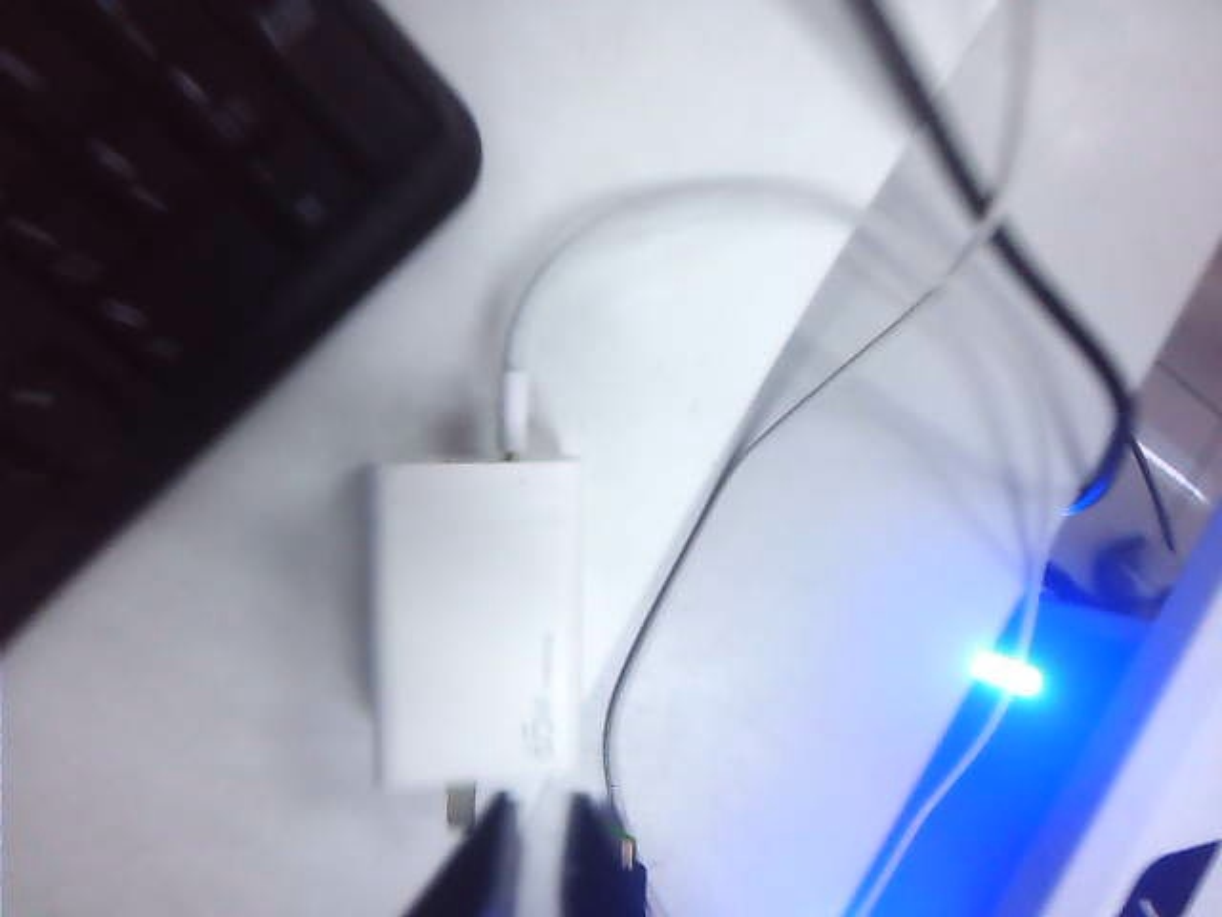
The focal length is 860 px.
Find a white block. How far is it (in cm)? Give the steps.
Position in the image: (480, 619)
Endpoints: (474, 461), (474, 788)
Size in the image = 788 - 461 = 327 px
True size: about 6.8 cm
Distance from the camera = focal length * true size / size in the image = 860 * 6.8 / 327 = 17.9 cm
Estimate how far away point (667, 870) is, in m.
0.279
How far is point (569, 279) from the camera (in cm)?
19.6
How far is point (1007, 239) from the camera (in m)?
0.263
